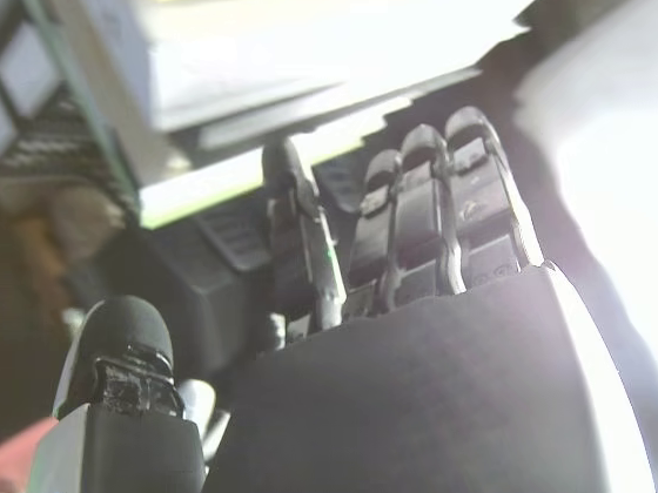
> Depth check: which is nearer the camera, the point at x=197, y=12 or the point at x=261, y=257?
point at x=197, y=12
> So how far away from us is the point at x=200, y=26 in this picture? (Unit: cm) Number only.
8.8
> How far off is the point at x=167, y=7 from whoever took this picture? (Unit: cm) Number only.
8.4
